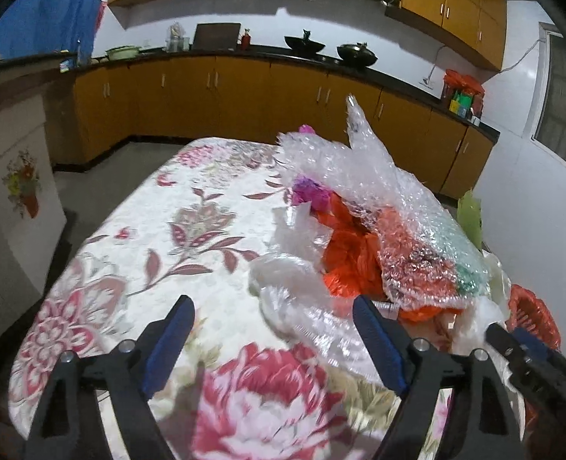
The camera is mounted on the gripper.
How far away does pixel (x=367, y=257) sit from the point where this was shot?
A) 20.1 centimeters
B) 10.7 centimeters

A)

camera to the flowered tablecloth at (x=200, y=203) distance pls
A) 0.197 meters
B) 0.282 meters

B)

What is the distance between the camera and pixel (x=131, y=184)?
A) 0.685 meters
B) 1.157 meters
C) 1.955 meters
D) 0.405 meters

B)

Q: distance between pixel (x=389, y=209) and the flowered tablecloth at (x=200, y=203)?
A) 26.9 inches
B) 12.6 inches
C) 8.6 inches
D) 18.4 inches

C)

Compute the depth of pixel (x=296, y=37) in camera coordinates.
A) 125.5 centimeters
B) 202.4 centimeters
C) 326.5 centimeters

A)

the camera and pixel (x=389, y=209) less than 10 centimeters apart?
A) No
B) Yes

A)

